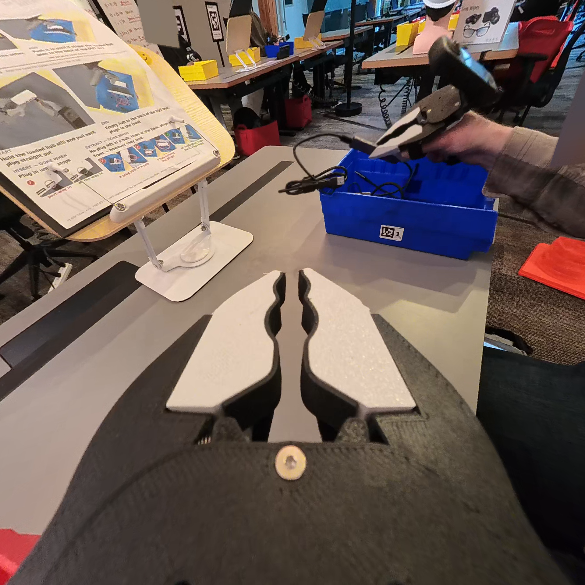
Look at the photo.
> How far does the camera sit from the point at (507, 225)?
152.5 centimetres
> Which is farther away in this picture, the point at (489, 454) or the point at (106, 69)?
The point at (106, 69)
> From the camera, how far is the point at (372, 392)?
6.6 centimetres
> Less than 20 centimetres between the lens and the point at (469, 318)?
No
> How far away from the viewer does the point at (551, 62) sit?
162.6 centimetres
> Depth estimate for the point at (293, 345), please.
36.3 centimetres
